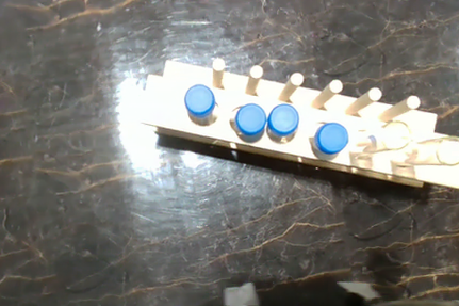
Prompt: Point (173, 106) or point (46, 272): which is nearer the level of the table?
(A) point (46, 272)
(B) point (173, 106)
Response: A

